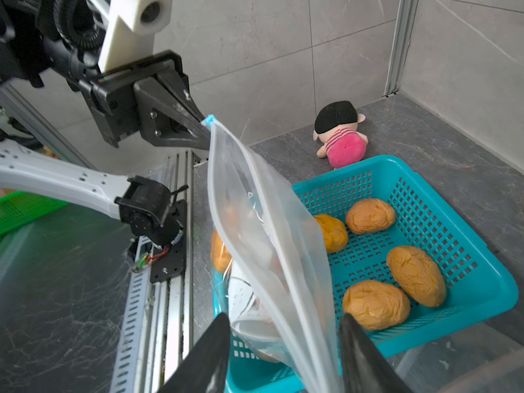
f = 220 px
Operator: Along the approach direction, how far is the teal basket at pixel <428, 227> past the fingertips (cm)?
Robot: 22.1 cm
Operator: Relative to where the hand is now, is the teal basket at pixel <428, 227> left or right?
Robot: Right
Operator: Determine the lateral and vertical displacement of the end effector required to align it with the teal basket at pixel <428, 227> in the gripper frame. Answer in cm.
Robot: 21.4 cm right; 10.1 cm down
